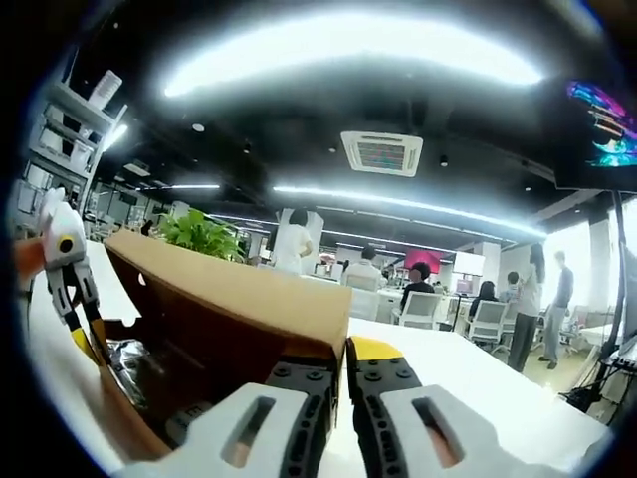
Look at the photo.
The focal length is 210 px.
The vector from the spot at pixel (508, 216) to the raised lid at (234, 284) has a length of 4.9 m.
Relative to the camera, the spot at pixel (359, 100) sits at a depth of 1.8 m.
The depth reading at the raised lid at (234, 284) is 0.1 m.
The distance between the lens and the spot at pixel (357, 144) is 2.3 m.
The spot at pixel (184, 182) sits 4.1 m from the camera.
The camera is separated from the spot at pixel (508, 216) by 3.3 m.
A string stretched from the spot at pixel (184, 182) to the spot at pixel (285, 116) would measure 3.7 m.
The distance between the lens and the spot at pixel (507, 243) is 4.2 m.
